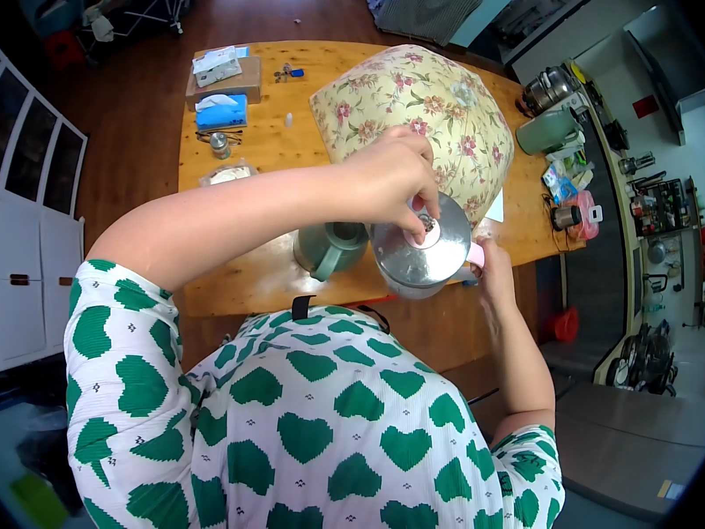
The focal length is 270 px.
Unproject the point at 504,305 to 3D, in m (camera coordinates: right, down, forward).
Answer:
(0.223, 0.062, 0.353)

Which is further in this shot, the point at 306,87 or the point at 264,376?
the point at 306,87

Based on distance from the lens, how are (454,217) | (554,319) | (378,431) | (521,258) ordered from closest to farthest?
(378,431), (454,217), (521,258), (554,319)

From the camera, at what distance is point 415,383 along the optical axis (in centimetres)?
27.5

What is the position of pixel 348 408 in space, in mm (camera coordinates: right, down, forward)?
(-3, 132, 225)

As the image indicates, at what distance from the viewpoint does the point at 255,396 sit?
0.208 m

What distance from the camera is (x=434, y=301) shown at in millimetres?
1619

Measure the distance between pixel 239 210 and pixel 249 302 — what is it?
51.0cm

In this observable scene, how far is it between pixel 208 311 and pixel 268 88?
68.9 cm

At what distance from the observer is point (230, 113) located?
1.945 feet

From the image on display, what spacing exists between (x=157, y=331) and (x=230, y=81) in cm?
71.7

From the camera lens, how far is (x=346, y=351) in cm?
31.8

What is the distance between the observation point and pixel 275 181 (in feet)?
0.678

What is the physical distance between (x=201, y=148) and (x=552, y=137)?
4.481ft

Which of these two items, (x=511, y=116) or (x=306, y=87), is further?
(x=511, y=116)

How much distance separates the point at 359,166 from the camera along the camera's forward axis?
0.767 ft

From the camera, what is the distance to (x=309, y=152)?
2.333 feet

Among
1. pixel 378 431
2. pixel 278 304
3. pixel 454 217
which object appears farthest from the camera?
pixel 278 304

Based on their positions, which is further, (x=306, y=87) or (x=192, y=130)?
(x=306, y=87)

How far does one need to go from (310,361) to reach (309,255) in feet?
0.843

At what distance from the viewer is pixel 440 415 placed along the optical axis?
0.775 feet

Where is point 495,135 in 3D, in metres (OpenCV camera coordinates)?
(0.412, -0.357, 0.631)

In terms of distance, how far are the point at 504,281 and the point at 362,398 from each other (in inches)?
10.34
